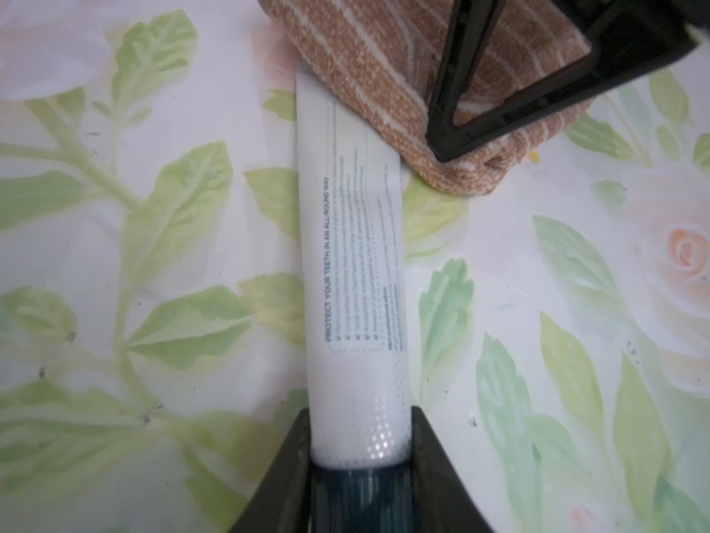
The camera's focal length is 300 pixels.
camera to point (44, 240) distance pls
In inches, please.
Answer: Looks like 4.0in.
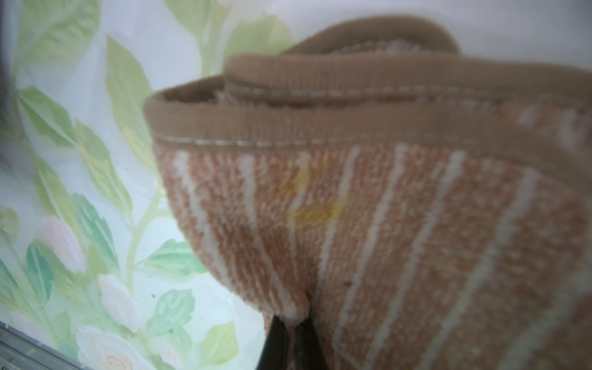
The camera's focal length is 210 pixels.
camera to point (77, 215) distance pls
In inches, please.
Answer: Looks like 4.9in.
